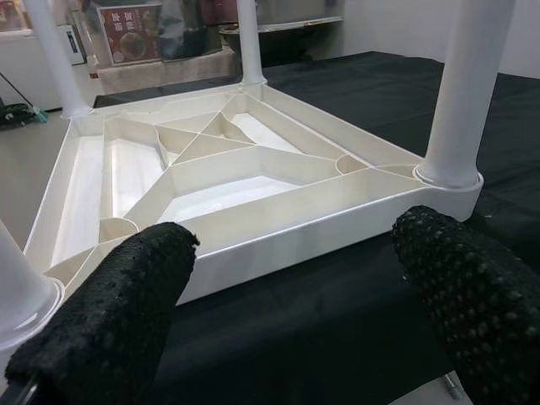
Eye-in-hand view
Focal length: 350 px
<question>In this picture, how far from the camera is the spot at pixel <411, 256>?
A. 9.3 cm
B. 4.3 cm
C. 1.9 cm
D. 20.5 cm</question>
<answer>A</answer>
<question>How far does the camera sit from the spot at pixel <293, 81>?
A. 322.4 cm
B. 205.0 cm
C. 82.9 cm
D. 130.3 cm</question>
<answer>C</answer>
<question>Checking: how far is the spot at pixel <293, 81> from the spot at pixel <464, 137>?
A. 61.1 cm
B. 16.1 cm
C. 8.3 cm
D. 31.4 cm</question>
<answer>A</answer>
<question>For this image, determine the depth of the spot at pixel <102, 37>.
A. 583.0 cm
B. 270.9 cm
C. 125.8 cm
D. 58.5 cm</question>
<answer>C</answer>
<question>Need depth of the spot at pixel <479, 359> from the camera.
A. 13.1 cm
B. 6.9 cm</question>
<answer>B</answer>
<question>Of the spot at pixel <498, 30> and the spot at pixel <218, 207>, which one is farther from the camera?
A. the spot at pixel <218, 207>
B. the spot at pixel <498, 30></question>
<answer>A</answer>
